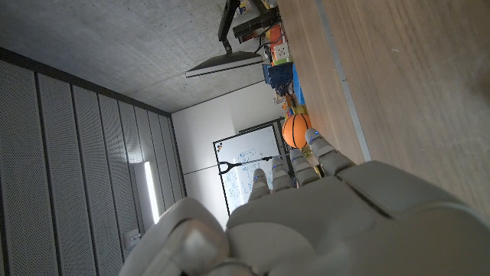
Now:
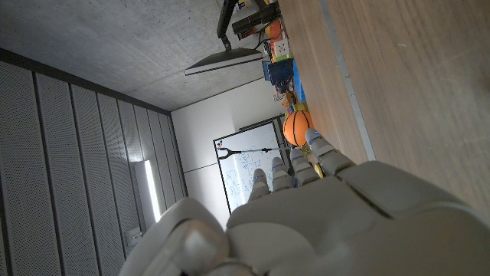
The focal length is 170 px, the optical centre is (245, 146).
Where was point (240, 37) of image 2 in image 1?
[241, 41]
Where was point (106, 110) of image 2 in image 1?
[107, 111]
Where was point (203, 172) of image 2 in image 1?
[203, 173]
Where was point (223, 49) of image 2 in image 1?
[224, 52]
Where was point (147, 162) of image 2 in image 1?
[147, 163]
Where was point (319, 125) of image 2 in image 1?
[318, 128]
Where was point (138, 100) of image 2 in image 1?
[138, 101]
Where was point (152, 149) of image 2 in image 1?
[152, 150]
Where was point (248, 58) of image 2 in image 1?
[248, 61]
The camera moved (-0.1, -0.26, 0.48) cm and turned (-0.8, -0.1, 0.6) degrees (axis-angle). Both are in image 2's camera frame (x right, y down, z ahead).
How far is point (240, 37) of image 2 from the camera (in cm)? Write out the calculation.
In image 1: (241, 41)
Lens distortion: small, but non-square pixels can throw off triangulation
Estimated depth ≈ 113.3 cm
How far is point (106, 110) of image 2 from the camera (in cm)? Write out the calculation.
In image 1: (107, 111)
Lens distortion: small
Corrected for the turn = (107, 111) rotated by (0.8, 0.1, -0.6) degrees = (107, 110)
Parallax in x = 107 - 106 = 1 px, too small to triangulate
Estimated depth ≈ 161.5 cm
